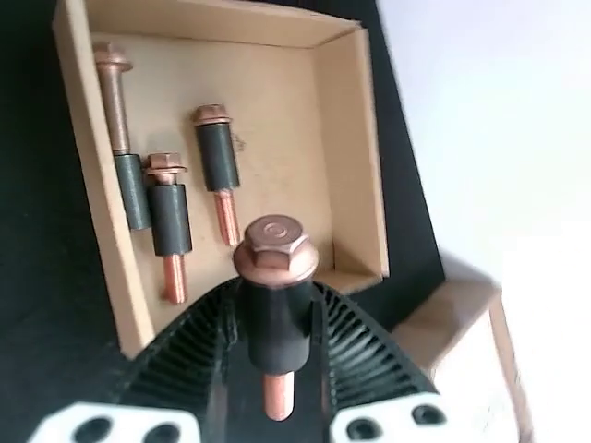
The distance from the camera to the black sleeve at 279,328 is 11.6 centimeters.
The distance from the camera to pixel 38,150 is 18.2 centimeters.
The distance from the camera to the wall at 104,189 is 16.0 centimeters.
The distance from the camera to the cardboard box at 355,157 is 26.5 centimeters.
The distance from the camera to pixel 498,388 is 35.3 centimeters.
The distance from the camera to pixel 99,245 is 19.4 centimeters.
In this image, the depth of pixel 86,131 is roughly 16.7 centimeters.
